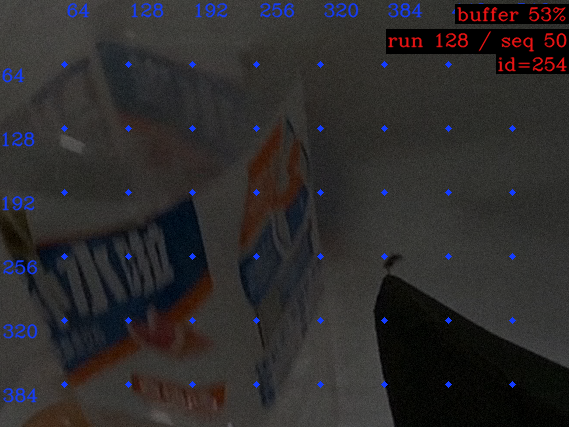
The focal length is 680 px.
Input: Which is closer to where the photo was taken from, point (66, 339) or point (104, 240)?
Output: point (104, 240)
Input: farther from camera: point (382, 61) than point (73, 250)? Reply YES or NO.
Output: YES
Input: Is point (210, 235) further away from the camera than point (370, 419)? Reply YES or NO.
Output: NO
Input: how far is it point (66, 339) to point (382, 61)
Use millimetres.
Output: about 96mm
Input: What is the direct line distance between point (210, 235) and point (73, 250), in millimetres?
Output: about 28mm
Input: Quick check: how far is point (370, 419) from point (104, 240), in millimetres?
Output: about 155mm
